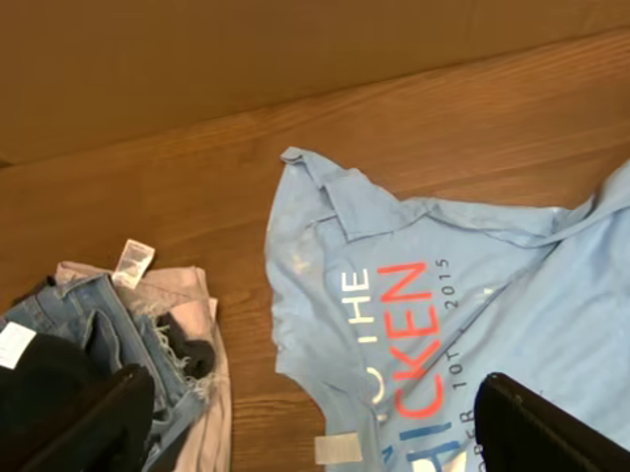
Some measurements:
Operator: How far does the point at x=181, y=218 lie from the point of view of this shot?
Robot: It's roughly 56.5 centimeters from the lens.
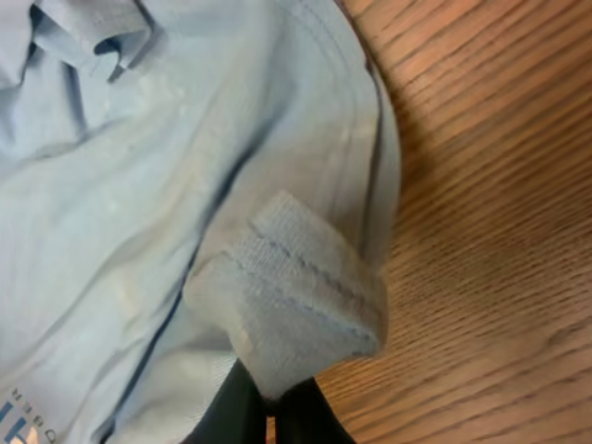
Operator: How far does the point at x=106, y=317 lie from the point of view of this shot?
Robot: It's roughly 27.6 centimeters from the lens.
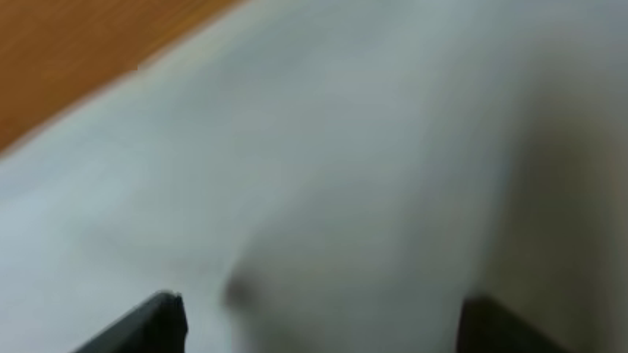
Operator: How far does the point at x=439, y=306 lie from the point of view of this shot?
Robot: It's roughly 11.4 centimeters from the lens.
